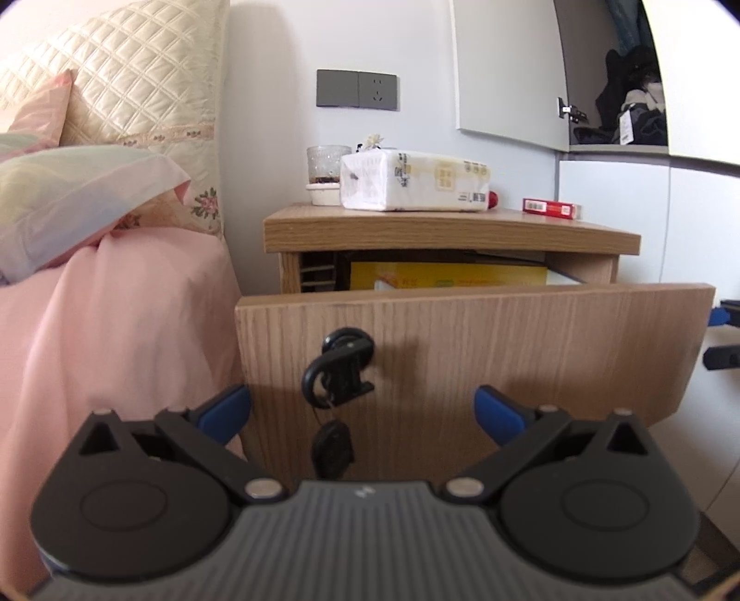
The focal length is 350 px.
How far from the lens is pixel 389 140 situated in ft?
2.193

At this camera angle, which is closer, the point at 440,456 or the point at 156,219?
the point at 440,456

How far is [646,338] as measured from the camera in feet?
0.576

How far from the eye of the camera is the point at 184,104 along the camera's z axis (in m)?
0.429

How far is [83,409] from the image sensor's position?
98 mm

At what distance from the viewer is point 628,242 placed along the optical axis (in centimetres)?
29.9

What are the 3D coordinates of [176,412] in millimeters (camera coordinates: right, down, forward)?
(-57, 31, 87)

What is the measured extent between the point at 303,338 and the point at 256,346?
0.020 m

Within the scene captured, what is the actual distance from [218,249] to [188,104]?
26.8cm

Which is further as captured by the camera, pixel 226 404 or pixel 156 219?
pixel 156 219

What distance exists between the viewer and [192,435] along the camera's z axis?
74 mm

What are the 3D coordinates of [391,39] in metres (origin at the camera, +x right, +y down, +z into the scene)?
(0.052, -0.595, 0.583)

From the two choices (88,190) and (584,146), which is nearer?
(88,190)

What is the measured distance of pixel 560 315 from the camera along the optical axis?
15.7 cm

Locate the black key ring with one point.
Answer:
(337, 370)

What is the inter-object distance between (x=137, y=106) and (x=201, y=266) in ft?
1.171

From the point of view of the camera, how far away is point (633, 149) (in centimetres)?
53.6

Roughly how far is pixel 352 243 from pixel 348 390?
0.469ft
